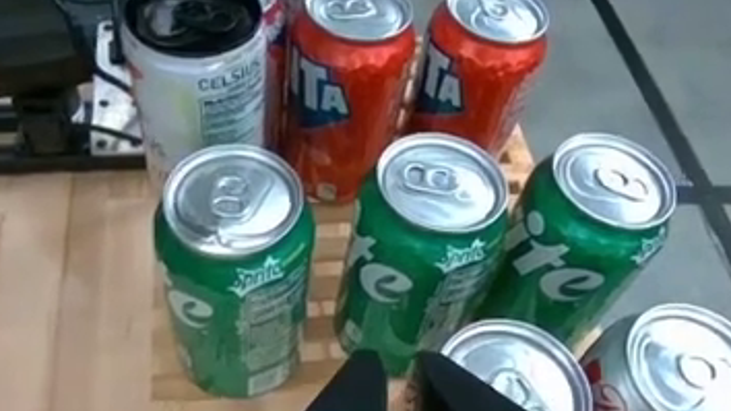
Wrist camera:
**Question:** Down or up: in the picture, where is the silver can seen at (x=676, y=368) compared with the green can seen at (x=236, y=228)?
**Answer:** down

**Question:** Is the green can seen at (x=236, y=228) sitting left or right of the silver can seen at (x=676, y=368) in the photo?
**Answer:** left

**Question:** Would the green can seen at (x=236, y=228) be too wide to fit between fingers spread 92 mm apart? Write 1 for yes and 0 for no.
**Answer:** 0

